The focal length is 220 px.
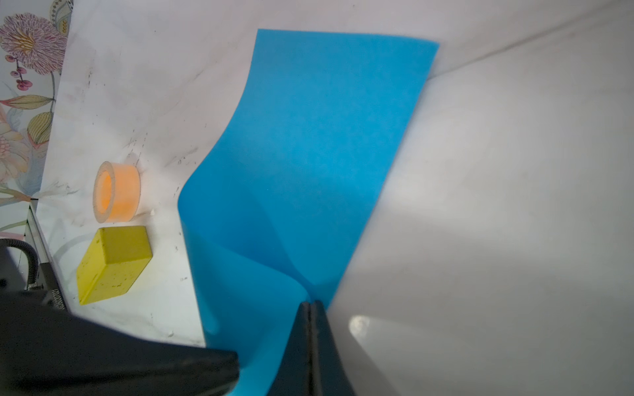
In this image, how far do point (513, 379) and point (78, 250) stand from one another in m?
0.410

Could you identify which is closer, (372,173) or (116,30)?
(372,173)

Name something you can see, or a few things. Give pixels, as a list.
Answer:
- translucent orange ring [116,191]

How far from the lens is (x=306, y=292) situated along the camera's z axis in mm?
96

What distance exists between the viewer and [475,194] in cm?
7.0

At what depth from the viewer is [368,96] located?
89mm

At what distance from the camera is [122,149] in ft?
0.739

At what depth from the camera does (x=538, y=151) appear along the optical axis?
0.208ft

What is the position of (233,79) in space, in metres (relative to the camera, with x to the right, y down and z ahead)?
(-0.047, -0.063, 0.138)

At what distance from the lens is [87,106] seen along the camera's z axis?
29.9 cm

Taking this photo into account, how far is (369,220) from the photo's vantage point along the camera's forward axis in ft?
0.289

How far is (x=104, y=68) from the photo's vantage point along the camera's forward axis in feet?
0.899

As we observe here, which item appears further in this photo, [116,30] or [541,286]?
[116,30]

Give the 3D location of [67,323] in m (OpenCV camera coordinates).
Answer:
(-0.067, 0.035, 0.061)

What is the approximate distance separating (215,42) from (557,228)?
0.192m

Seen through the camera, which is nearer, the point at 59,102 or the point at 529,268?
the point at 529,268

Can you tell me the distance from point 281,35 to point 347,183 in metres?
0.085

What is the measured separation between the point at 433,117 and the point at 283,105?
6.8 cm
